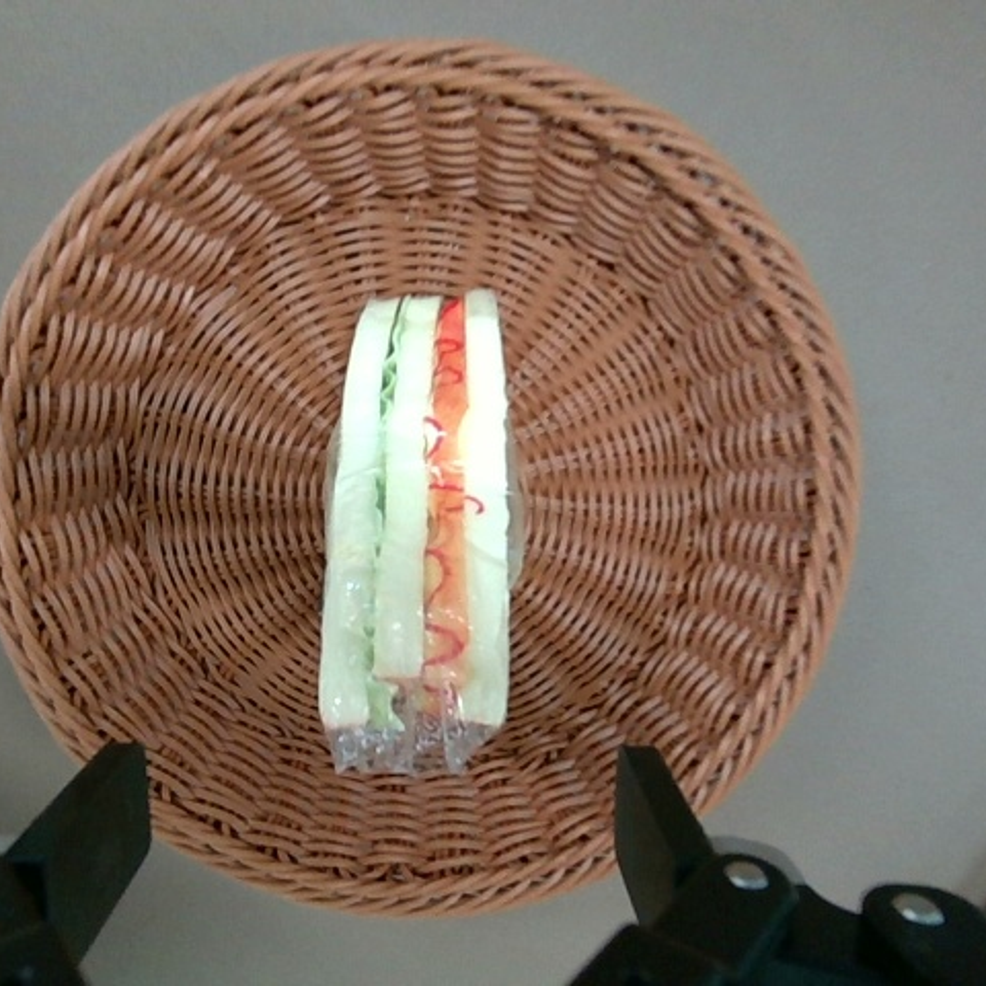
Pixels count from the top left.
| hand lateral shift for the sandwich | Right 0.5cm |
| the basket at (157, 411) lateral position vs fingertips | Left 9.5cm |
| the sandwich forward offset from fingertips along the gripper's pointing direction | 6.0cm |
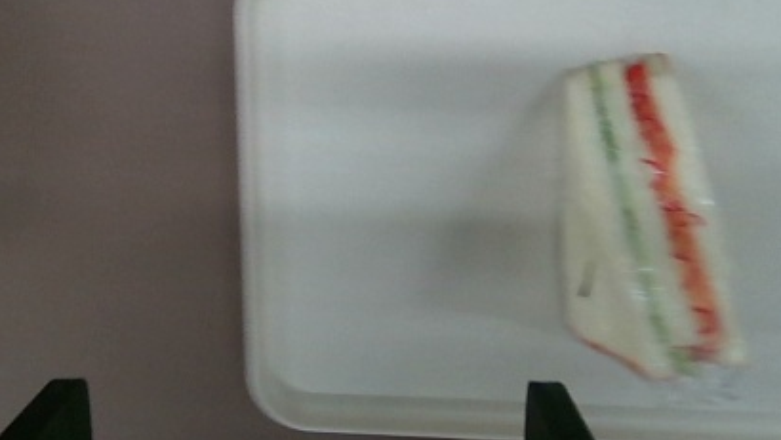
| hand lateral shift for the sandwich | Right 13.1cm |
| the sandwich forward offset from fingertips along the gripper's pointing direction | 15.1cm |
